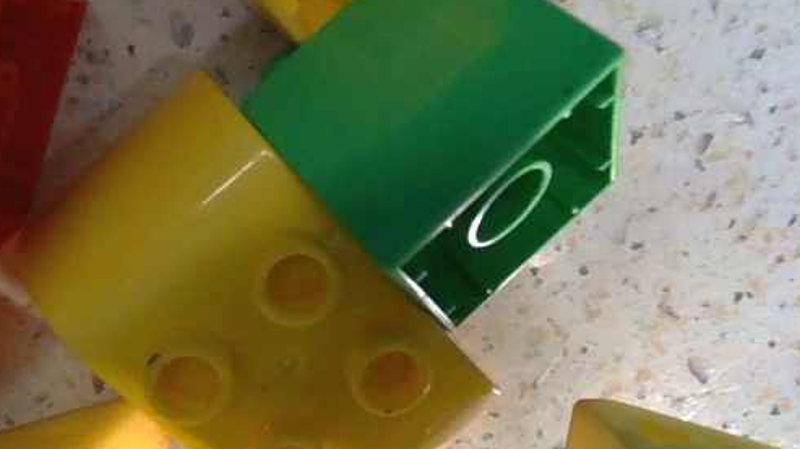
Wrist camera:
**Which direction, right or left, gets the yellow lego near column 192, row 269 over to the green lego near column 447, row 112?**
right

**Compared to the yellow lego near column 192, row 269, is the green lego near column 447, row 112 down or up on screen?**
up

